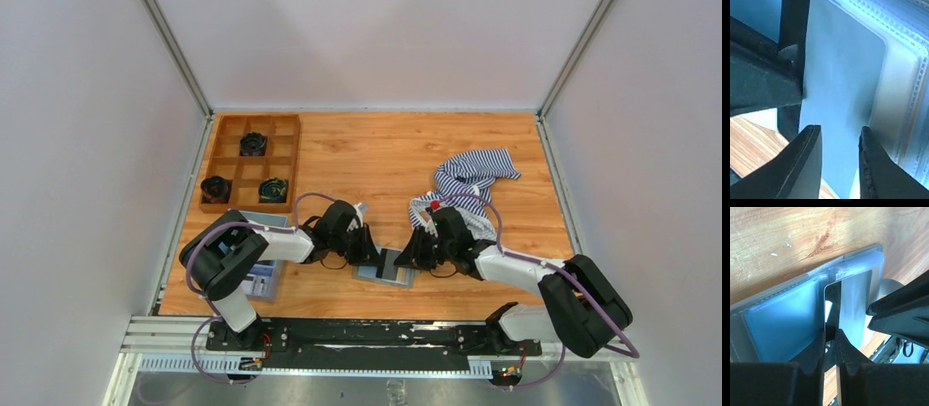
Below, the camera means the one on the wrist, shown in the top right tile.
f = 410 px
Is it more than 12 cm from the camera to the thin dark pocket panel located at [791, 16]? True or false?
true
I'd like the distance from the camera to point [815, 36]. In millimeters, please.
That's 152 mm.
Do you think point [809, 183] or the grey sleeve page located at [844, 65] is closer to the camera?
Point [809, 183], I think.
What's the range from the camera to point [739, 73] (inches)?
Depth: 6.5 in.
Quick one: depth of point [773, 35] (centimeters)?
17.5 cm or so.
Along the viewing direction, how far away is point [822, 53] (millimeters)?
That's 153 mm.
